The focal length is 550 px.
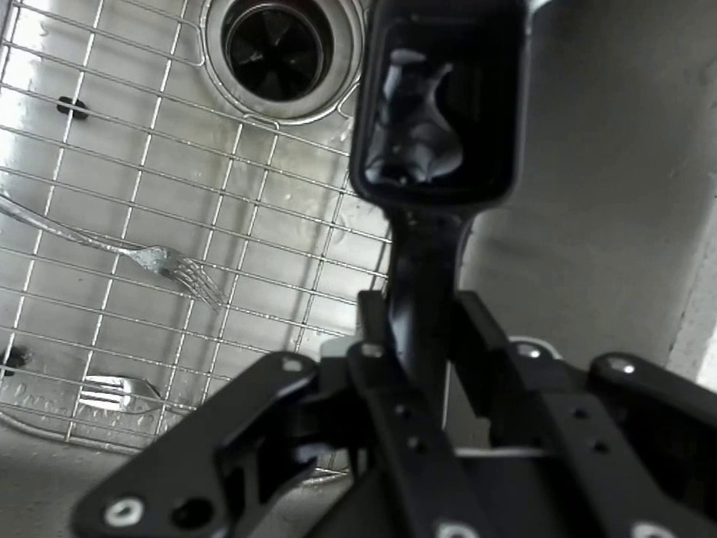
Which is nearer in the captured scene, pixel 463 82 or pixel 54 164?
pixel 463 82

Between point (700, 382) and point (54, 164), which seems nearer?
point (700, 382)

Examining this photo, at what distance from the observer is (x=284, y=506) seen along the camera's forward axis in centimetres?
41.6

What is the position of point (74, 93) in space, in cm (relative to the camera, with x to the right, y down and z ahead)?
(-20.0, -12.3, 37.2)

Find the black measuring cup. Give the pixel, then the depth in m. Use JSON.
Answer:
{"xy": [442, 112], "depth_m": 0.153}

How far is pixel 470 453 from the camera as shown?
99 mm

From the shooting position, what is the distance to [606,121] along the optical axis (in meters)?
0.346

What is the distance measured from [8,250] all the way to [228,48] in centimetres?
22.1

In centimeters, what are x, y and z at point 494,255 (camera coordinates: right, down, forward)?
(10.3, -1.0, 42.5)

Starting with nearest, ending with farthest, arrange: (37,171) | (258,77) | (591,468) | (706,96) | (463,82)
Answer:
(591,468)
(463,82)
(706,96)
(37,171)
(258,77)

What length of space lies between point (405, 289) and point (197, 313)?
0.956ft

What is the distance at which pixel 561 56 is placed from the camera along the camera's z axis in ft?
1.332

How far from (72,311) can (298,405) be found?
34.1 cm

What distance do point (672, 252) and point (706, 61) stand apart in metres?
0.099

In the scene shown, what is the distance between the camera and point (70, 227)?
379mm

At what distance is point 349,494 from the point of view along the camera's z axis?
0.088 metres

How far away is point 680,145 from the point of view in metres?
0.288

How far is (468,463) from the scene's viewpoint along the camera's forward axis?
9.5 centimetres
